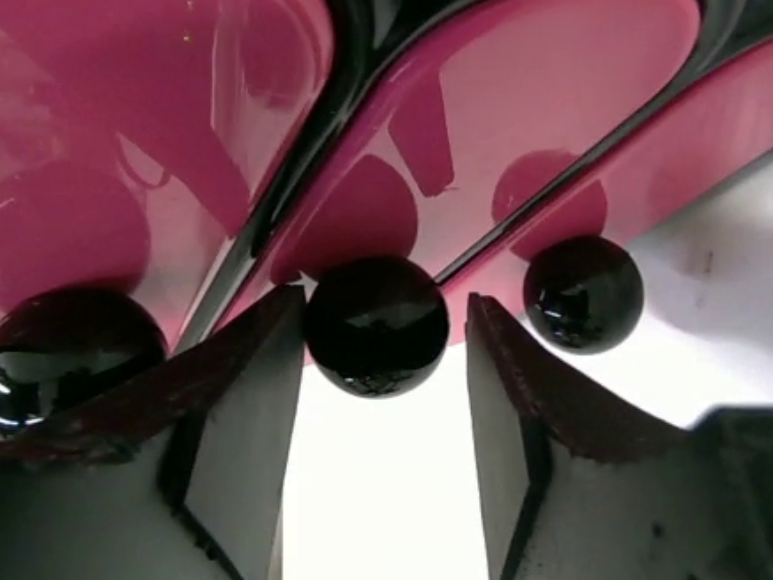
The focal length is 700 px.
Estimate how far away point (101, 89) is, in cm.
7.4
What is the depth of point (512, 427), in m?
0.082
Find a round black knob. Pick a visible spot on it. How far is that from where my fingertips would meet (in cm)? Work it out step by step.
Where the fingertips would meet: at (382, 305), depth ≈ 14.9 cm
Round black knob: at (377, 319), depth ≈ 12.8 cm
Ahead = object depth − fingertip depth = 12.8 − 14.9 = -2.1 cm
Right of the fingertips ≈ 0.0 cm
Down from the fingertips ≈ 0.0 cm
Distance = √(ahead² + right² + down²) = √((-2.1)² + 0.0² + 0.0²) = 2.1 cm
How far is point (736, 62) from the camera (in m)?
0.113
